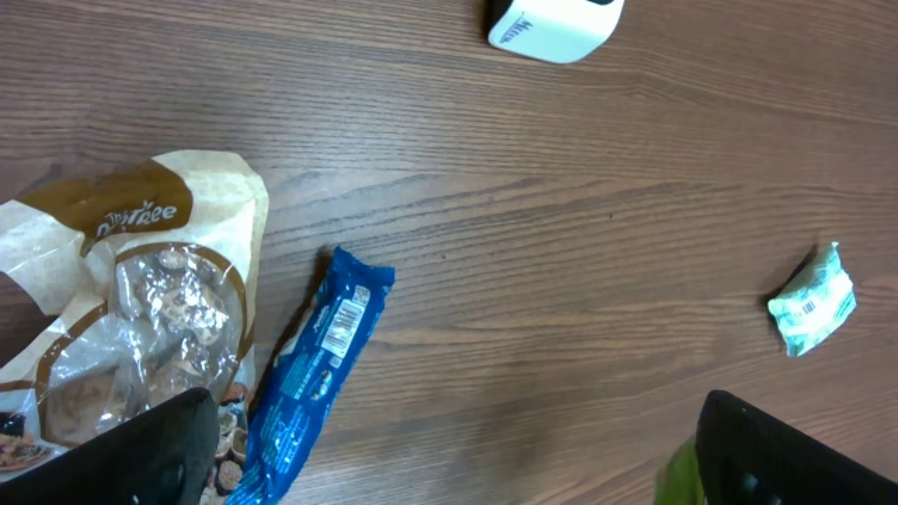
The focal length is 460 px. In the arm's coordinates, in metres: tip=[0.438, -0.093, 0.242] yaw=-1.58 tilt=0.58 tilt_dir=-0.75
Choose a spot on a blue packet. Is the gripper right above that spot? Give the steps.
Blue packet: at (316, 358)
Going straight down, the gripper lands at: (306, 287)
Error right in the picture ≈ 0.001 m
Error up in the picture ≈ -0.042 m
Picture right, in the arm's axes = (cos(yaw), sin(yaw)) = (cos(-1.58), sin(-1.58)) = (-0.009, -1.000)
Picture up, in the arm's axes = (-sin(yaw), cos(yaw)) = (1.000, -0.009)
Move = error right × picture right + error up × picture up = 0.001 × (-0.009, -1.000) + (-0.042) × (1.000, -0.009) = (-0.042, -0.001) m
Target = tip + move = (0.438, -0.093) + (-0.042, -0.001) = (0.396, -0.094) m
Length of the move = √((-0.042)² + (-0.001)²) = 0.042 m
Lined up (within 0.02 m)? 0.042 ≥ 0.02, so no
